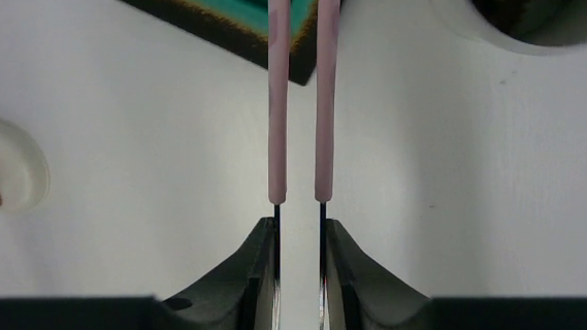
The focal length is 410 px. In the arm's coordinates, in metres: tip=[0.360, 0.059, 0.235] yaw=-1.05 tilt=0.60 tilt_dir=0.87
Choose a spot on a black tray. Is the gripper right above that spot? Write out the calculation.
Black tray: at (229, 19)
Going straight down, the gripper lands at: (362, 118)
Offset right in the image: about -0.112 m
Offset up in the image: about 0.085 m
Image right, in the arm's axes = (cos(yaw), sin(yaw)) = (cos(-1.05), sin(-1.05)) = (0.498, -0.867)
Image up, in the arm's axes = (-sin(yaw), cos(yaw)) = (0.867, 0.498)
Move = offset right * image right + offset up * image up = -0.112 * (0.498, -0.867) + 0.085 * (0.867, 0.498) = (0.018, 0.139) m
New position = tip + move = (0.360, 0.059) + (0.018, 0.139) = (0.378, 0.198) m
Length of the move = sqrt(0.018^2 + 0.139^2) = 0.140 m
Lined up (within 0.02 m)? 0.140 >= 0.02, so no
